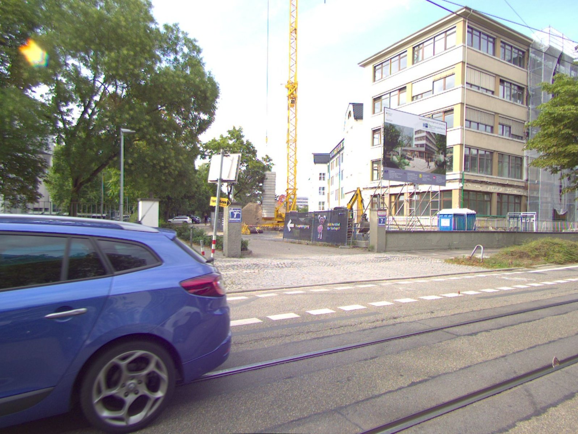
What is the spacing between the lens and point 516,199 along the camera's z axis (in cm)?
4199

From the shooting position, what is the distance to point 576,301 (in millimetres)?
7092

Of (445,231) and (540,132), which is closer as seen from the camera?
(445,231)

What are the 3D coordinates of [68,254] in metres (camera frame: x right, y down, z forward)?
(-1.58, 0.26, 2.46)

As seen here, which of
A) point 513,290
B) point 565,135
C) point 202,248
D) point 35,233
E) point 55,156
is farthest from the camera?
point 565,135

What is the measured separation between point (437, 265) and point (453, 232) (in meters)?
8.41

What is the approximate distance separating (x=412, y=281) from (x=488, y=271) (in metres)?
3.90

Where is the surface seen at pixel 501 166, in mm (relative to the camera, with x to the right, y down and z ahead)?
(23519, -5330, 40997)

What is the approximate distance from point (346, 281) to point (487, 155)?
3635cm

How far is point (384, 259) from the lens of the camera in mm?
13903

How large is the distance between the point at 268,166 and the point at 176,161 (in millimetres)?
25056

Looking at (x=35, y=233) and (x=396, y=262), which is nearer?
(x=35, y=233)

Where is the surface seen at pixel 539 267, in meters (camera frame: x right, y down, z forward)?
(8.92, 1.73, 13.25)

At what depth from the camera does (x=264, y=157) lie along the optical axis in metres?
42.8

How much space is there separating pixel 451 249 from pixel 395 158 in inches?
204

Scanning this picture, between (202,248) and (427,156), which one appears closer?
(202,248)

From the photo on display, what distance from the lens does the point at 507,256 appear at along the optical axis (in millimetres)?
15212

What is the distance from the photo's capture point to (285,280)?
8.88 metres

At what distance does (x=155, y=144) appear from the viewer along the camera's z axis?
1776 cm

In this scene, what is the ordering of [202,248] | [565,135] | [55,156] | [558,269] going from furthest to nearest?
[565,135]
[55,156]
[558,269]
[202,248]

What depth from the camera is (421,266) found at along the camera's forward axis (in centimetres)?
1252

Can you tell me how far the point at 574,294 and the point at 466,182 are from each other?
102ft

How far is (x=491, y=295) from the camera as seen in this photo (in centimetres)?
745
